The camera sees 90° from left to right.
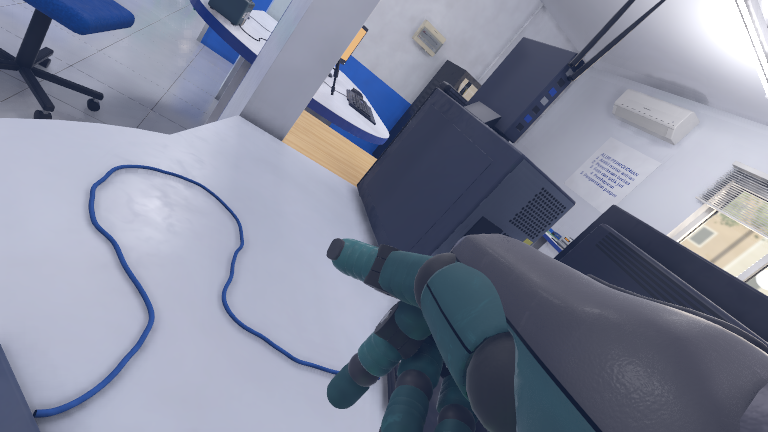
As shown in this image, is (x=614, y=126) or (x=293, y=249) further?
(x=614, y=126)

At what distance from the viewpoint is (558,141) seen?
15.967 ft

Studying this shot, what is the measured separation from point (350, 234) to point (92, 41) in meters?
2.590

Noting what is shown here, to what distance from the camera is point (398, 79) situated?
454.4 cm

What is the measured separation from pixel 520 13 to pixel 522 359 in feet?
17.155

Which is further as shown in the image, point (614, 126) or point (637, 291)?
point (614, 126)

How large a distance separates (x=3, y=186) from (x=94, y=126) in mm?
184

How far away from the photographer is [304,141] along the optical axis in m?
1.249

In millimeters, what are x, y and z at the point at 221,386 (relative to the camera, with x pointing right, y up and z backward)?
(-150, -157, -353)

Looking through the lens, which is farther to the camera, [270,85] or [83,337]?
[270,85]

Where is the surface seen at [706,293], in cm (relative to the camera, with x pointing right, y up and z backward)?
(33.3, -8.0, -39.7)

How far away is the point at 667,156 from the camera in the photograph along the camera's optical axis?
147.16 inches

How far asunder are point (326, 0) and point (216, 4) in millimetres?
1059

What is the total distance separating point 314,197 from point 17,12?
7.996 feet

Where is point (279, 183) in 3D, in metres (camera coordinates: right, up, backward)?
(-0.208, 0.065, -0.763)

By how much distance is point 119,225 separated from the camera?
417 millimetres

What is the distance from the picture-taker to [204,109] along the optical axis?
270.3 centimetres

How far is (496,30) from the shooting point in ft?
14.763

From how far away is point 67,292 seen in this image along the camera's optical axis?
0.326 m

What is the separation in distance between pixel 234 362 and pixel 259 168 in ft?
1.487

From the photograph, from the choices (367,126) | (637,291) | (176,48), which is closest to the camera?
(637,291)

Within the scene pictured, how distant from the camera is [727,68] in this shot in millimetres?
2963

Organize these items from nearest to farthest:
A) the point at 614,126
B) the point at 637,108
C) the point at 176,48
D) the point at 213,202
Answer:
1. the point at 213,202
2. the point at 176,48
3. the point at 637,108
4. the point at 614,126
